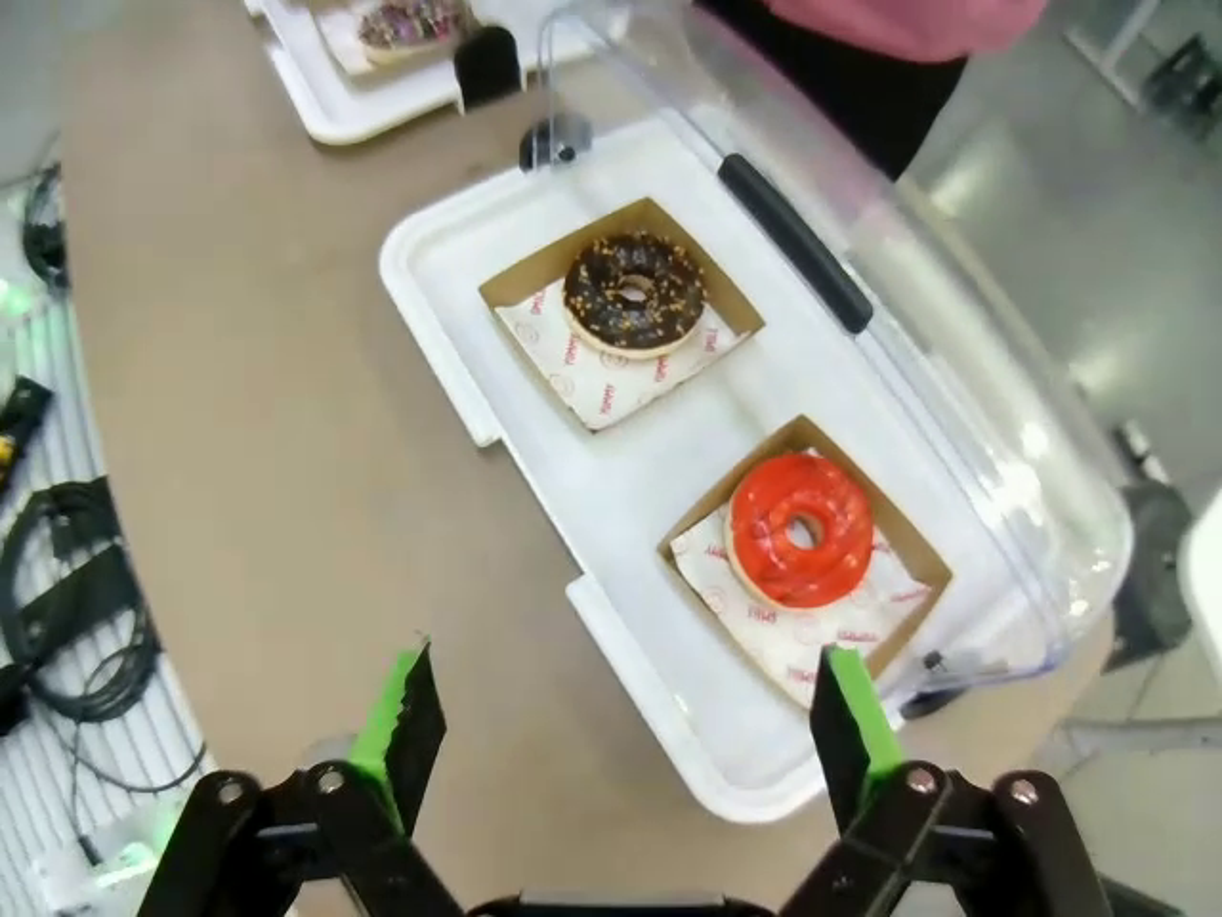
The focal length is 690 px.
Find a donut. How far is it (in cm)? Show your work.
Location: (791, 488)
Endpoints: (800, 453), (800, 610)
Span in the image = 610 - 453 = 157 px
True span: about 9.3 cm
Distance = focal length * true span / span in the image = 690 * 9.3 / 157 = 40.9 cm
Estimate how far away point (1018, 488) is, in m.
0.255
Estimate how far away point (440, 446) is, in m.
0.435
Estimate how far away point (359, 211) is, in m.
0.486
